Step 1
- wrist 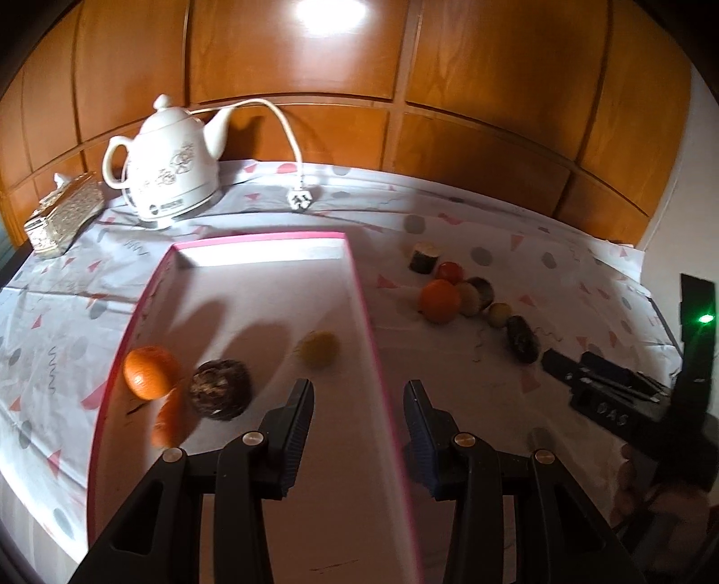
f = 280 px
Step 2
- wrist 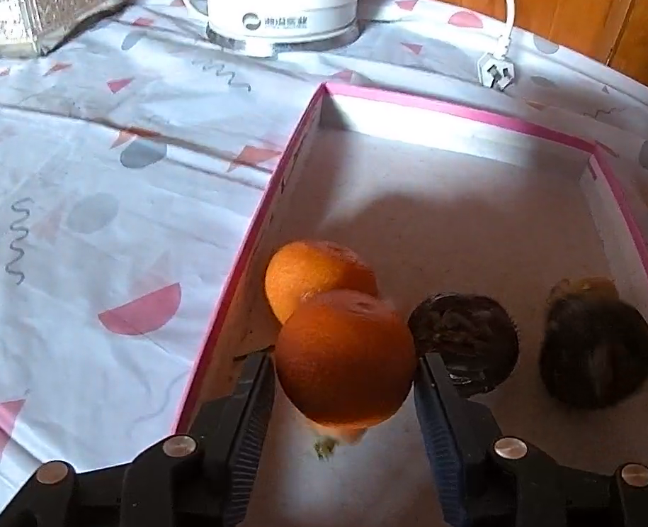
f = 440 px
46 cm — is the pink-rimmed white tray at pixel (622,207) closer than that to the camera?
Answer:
yes
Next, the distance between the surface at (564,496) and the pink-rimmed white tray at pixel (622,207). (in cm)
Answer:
about 20.7 cm
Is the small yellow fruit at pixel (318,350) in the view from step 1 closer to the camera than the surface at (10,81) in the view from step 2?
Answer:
yes
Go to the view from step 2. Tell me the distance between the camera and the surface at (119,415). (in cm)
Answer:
about 14.2 cm
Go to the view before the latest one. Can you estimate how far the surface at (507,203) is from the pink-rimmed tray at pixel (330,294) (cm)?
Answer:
about 42.3 cm
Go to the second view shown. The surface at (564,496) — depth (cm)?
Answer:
about 6.0 cm
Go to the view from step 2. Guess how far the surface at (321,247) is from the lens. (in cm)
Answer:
about 15.5 cm
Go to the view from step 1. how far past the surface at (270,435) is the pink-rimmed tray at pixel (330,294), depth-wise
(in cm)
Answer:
about 16.6 cm
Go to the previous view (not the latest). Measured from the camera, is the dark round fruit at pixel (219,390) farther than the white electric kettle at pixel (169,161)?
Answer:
no
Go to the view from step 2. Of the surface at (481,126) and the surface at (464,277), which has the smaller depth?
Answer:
the surface at (464,277)
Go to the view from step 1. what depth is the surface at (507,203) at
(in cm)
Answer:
about 44.8 cm
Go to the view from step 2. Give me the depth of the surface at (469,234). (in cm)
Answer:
about 21.4 cm
